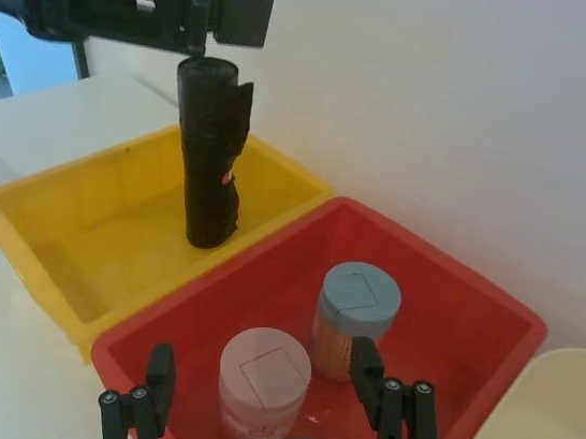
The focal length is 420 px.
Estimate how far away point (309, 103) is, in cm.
43.6
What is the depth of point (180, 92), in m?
0.306
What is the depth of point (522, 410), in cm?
29.4
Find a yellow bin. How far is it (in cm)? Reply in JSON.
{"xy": [88, 230], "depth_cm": 41.4}
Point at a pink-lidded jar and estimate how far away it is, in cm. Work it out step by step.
Position in the image: (265, 370)
Edges: (219, 384), (308, 384)
Size in pixels = 308 - 219 = 89 px
True size ≈ 4.8 cm
Depth = focal length * true size / size in pixels = 420 * 4.8 / 89 = 22.7 cm
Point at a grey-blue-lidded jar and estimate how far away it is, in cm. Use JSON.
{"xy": [361, 297], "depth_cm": 26.9}
